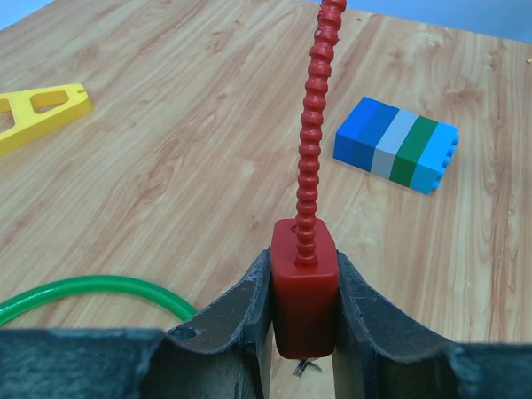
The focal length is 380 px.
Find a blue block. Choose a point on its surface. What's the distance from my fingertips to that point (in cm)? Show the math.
Where the fingertips would meet: at (305, 259), depth ~ 14.9 cm
Blue block: at (358, 118), depth ~ 35.8 cm
Forward = object depth - fingertip depth = 35.8 - 14.9 = 20.9 cm
Right of the fingertips ~ 4.7 cm
Down from the fingertips ~ -10.7 cm
Distance = sqrt(forward**2 + right**2 + down**2) = sqrt(20.9**2 + 4.7**2 + (-10.7)**2) = 23.9 cm
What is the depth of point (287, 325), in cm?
10.5
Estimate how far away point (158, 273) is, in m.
0.29
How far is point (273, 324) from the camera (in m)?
0.11
